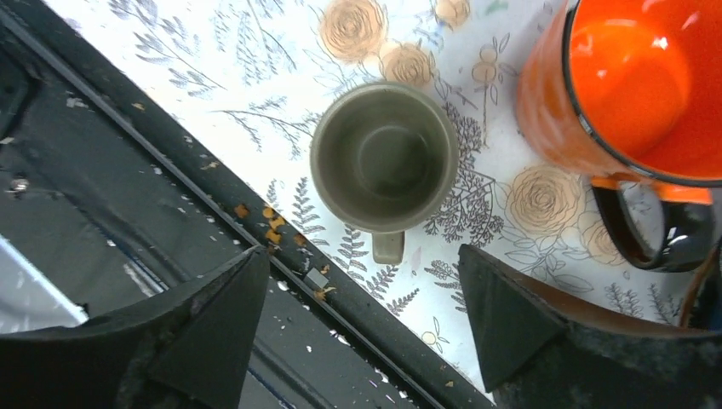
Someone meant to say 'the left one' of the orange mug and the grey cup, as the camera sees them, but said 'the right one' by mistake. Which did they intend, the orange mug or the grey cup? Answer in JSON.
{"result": "the grey cup"}
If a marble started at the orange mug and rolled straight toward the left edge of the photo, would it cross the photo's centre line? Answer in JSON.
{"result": "yes"}
